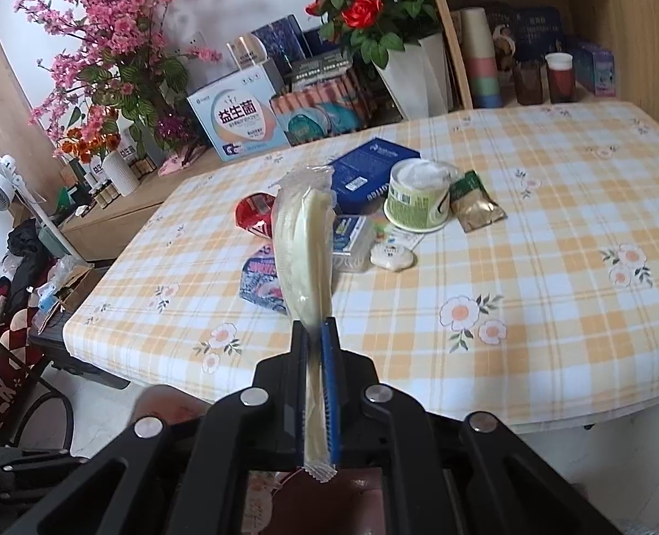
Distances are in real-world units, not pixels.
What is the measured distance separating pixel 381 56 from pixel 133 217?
1055 millimetres

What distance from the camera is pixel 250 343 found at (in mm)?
365

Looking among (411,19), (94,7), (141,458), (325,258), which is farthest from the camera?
(94,7)

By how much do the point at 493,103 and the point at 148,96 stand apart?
1.11 m

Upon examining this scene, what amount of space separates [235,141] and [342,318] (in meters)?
0.75

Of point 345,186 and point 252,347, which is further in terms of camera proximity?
point 345,186

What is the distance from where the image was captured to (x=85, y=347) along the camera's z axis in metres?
0.49

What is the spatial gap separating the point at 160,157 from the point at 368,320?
1.34 metres

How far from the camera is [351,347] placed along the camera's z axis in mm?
320

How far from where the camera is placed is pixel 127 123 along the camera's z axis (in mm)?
1139

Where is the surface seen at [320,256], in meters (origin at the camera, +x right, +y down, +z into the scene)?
(-0.003, -0.004, 0.123)

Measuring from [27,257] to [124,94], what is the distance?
47.42 inches

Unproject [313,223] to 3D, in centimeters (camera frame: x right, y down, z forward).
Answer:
(-0.6, -1.6, 12.4)

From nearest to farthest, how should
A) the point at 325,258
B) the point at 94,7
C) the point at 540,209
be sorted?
1. the point at 325,258
2. the point at 540,209
3. the point at 94,7

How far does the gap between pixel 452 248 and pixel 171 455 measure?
13.92 inches

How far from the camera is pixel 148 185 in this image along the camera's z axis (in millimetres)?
1177

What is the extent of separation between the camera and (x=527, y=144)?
452 mm

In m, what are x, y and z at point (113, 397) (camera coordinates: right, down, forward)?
(-0.828, 0.523, 1.044)

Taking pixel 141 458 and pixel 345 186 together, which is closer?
pixel 141 458

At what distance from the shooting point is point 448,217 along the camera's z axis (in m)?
0.40

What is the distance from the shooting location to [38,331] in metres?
1.03

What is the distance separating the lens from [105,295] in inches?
22.75

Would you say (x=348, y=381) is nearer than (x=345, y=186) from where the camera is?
Yes
